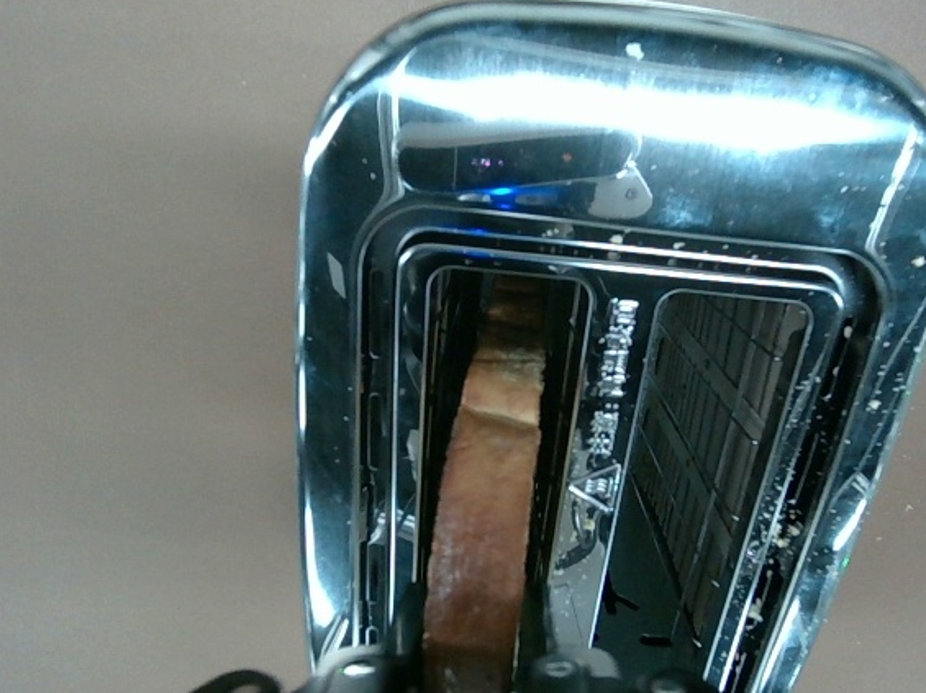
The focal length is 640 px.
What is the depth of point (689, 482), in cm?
19.8
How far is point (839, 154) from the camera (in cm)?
12.9
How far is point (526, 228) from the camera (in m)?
0.13
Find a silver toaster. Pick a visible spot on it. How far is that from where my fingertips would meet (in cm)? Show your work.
Where the fingertips would meet: pixel (475, 618), depth: about 16.4 cm
Silver toaster: pixel (726, 190), depth: about 13.1 cm
Ahead = object depth - fingertip depth = 13.1 - 16.4 = -3.3 cm
Right of the fingertips: about 5.4 cm
Down from the fingertips: about -10.1 cm
Straight-line distance = sqrt(ahead^2 + right^2 + down^2) = sqrt((-3.3)^2 + 5.4^2 + (-10.1)^2) = 11.9 cm
